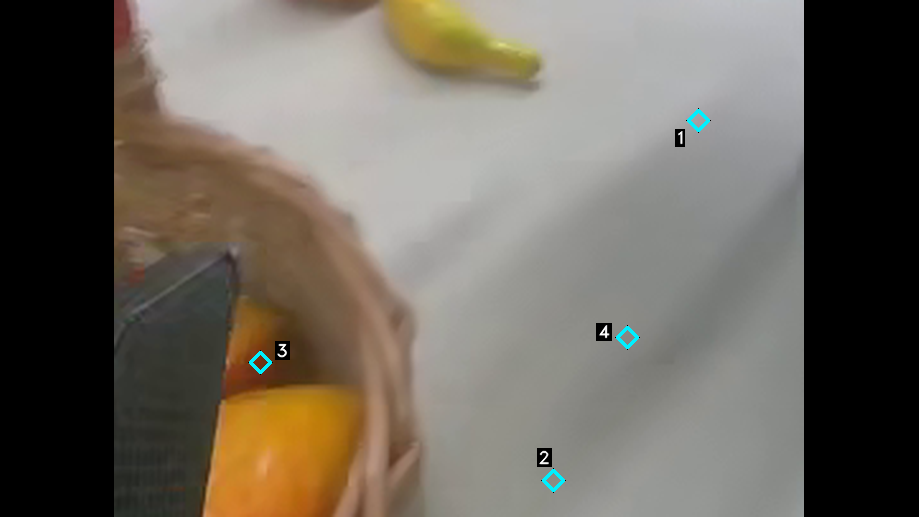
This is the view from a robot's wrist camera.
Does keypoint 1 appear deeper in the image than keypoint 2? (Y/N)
Y.
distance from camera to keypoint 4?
35.3 centimetres.
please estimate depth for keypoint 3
27.6 centimetres.
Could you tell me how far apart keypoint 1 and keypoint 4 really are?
13.2 centimetres.
